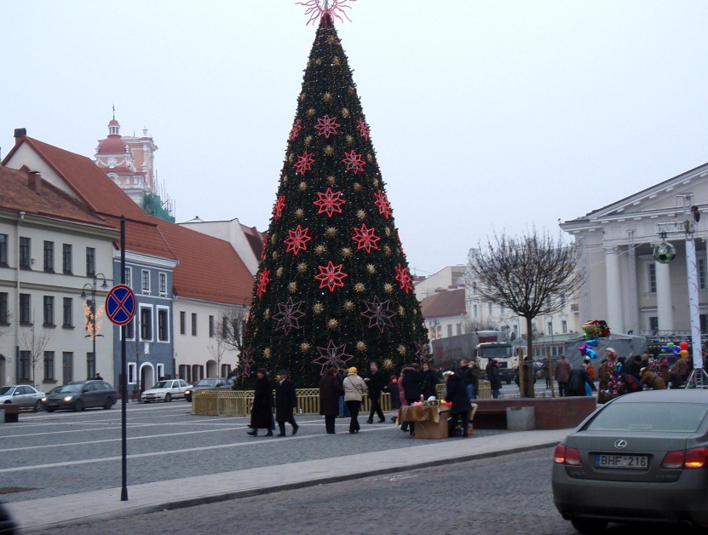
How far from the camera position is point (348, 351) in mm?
31911

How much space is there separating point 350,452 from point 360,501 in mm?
6895

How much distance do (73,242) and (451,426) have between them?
140ft

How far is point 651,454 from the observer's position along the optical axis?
9.22m

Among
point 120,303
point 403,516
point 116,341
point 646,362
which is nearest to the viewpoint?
point 403,516

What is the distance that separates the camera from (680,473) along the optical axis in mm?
9030

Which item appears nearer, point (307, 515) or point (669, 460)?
point (669, 460)

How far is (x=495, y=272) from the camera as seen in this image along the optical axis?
45041 mm

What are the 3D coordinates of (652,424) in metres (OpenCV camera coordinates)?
(2.74, 1.45, 9.76)

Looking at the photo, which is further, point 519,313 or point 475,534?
point 519,313

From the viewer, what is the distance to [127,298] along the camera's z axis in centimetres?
1458

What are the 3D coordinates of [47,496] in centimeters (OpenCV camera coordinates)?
(-410, 306, 1410)

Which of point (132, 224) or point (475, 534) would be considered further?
point (132, 224)

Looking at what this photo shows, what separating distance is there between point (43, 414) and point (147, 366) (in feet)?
76.9

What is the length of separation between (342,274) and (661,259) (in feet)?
34.7

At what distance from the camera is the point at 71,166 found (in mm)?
69041

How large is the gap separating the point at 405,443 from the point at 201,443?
4644mm

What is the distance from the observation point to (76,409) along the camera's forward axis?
48.5 m

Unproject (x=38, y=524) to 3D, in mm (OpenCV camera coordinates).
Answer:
(-3397, 2768, 11377)

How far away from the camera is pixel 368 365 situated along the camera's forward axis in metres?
31.5

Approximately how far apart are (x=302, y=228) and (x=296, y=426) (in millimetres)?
9483

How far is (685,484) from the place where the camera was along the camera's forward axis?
8.98 m

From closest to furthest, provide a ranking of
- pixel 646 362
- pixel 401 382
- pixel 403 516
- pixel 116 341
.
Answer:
pixel 403 516
pixel 401 382
pixel 646 362
pixel 116 341
